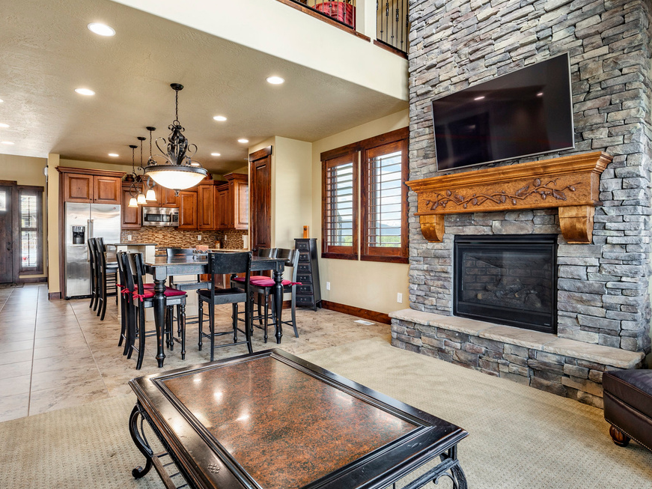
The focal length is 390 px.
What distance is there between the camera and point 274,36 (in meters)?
3.32

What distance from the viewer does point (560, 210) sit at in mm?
2927

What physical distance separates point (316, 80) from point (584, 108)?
233 cm

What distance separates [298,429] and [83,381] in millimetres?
2437

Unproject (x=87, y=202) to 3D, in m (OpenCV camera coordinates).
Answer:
(-4.47, -0.79, 7.24)

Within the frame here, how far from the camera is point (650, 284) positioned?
2.86 metres

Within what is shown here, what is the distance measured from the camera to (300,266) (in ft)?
19.5

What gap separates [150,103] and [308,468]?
14.7 ft

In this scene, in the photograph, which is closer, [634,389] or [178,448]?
[178,448]

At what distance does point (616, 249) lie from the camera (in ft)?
9.04

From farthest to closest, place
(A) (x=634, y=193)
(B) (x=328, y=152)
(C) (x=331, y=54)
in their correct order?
1. (B) (x=328, y=152)
2. (C) (x=331, y=54)
3. (A) (x=634, y=193)

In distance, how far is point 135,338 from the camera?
11.8 feet

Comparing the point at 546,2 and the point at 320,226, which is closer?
the point at 546,2

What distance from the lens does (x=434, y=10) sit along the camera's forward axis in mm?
4019

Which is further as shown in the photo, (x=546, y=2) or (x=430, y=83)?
(x=430, y=83)

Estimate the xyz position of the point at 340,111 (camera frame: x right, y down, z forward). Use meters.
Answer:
(0.19, -1.66, 4.79)

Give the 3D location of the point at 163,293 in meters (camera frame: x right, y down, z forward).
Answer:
(-1.45, 0.44, 3.44)

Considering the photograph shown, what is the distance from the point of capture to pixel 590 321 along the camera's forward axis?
2.88 m

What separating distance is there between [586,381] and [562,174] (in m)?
1.48

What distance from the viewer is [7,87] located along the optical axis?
397 cm

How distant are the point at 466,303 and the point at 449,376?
0.88m

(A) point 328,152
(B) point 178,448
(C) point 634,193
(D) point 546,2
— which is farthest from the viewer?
(A) point 328,152

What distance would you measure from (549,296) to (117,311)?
18.6 feet
